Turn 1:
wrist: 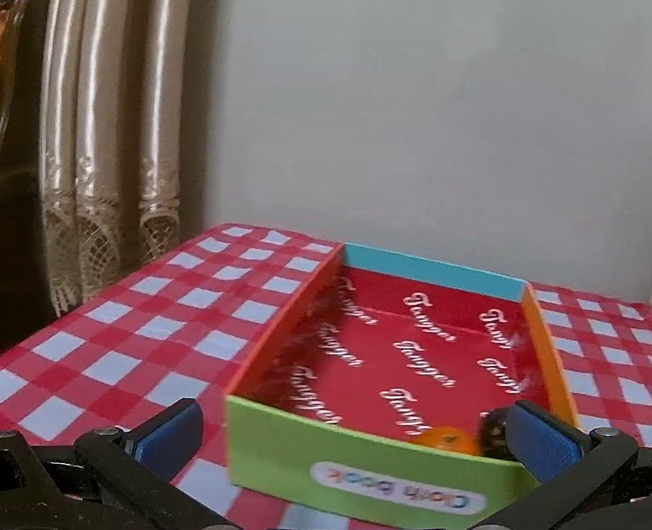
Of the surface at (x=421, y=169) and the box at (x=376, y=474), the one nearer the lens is the box at (x=376, y=474).
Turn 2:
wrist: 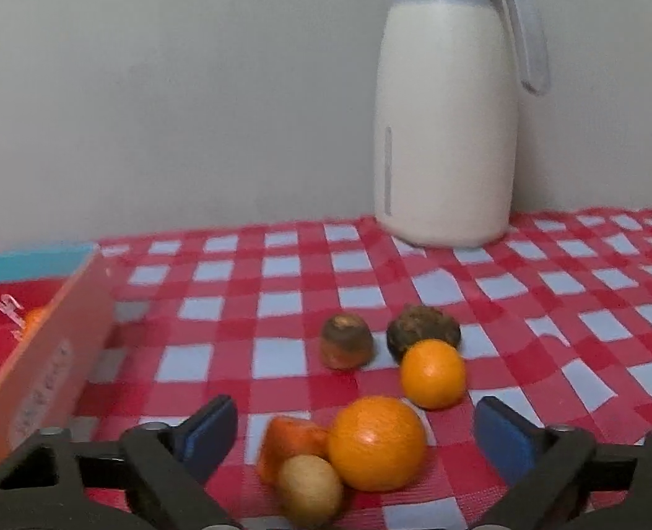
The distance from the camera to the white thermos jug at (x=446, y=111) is 341mm.
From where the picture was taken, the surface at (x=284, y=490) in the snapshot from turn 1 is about 202mm away.
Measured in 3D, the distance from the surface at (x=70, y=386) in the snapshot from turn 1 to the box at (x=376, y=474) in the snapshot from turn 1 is 207mm.
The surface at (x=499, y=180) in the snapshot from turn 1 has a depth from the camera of 558mm.
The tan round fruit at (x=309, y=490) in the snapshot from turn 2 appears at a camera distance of 149mm.
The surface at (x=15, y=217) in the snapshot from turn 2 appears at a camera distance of 482mm.
